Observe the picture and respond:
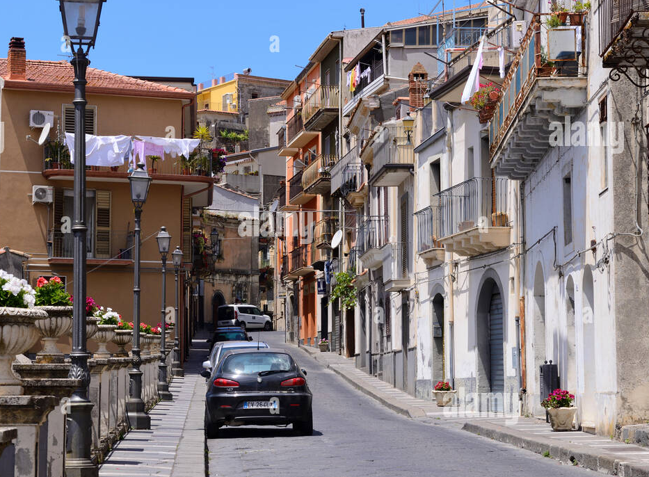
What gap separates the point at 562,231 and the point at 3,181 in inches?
1100

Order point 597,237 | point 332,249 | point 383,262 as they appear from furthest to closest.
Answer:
point 332,249, point 383,262, point 597,237

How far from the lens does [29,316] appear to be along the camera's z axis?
8620mm

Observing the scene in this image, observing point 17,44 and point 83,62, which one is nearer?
point 83,62

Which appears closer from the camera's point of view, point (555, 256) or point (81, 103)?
point (81, 103)

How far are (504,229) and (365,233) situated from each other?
19623 mm

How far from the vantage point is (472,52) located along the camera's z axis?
3398cm

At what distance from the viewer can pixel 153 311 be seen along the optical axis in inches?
1840

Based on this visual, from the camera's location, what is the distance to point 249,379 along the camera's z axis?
1985cm

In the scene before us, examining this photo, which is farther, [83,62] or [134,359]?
[134,359]

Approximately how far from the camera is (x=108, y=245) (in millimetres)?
46065

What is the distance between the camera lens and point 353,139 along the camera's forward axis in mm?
55814

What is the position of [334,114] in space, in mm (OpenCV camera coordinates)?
(544, -6533, 62380)

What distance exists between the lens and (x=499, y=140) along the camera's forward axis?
1022 inches

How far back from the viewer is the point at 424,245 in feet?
117

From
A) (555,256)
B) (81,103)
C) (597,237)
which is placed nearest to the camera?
(81,103)

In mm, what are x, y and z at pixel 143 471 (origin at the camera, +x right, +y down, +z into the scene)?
(-2191, 2821, 14205)

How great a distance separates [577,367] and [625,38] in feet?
26.6

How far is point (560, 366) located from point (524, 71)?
5.99m

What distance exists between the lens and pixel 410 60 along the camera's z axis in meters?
52.6

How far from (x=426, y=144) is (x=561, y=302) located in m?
13.4

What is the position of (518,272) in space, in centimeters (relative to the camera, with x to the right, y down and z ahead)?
(455, 81, 2791)

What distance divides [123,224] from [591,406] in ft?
93.9
